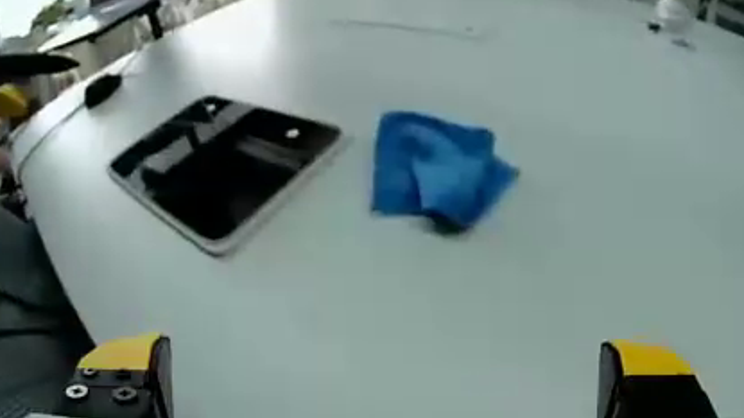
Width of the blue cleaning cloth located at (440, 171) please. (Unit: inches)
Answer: 4.1 in
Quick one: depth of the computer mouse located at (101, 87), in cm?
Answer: 53.2 cm
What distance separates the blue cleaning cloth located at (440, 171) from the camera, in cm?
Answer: 26.1 cm
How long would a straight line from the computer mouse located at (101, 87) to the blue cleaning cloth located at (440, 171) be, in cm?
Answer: 60.4 cm
